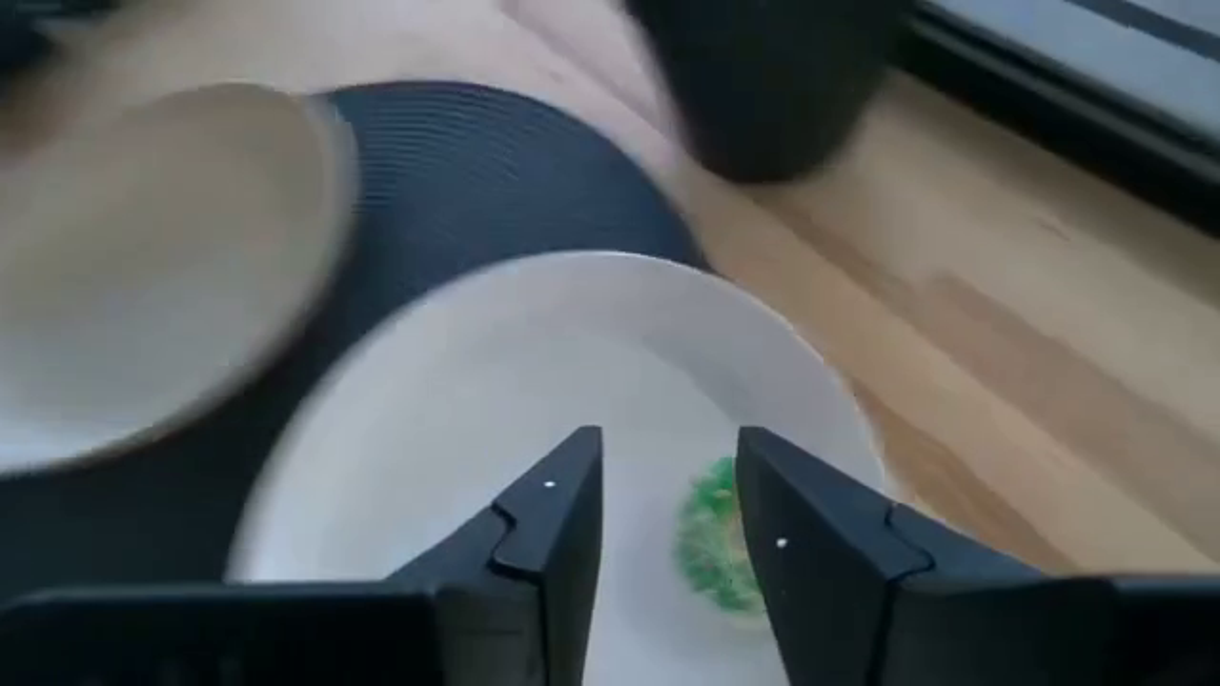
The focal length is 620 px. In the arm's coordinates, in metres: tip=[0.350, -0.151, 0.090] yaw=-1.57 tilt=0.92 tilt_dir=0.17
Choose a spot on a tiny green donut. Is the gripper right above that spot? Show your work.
Tiny green donut: at (715, 534)
Spot straight below the gripper: (717, 550)
Gap right in the picture ~ 0.000 m
Gap up in the picture ~ 0.004 m
Picture right, in the arm's axes = (cos(yaw), sin(yaw)) = (cos(-1.57), sin(-1.57)) = (0.001, -1.000)
Picture up, in the arm's axes = (-sin(yaw), cos(yaw)) = (1.000, 0.001)
Move = gap right * picture right + gap up * picture up = 0.000 * (0.001, -1.000) + 0.004 * (1.000, 0.001) = (0.004, 0.000) m
Goal = tip + move = (0.350, -0.151) + (0.004, 0.000) = (0.354, -0.151) m
Distance to move = sqrt(0.004**2 + 0.000**2) = 0.004 m
Lined up (within 0.02 m)? 0.004 < 0.02, so yes
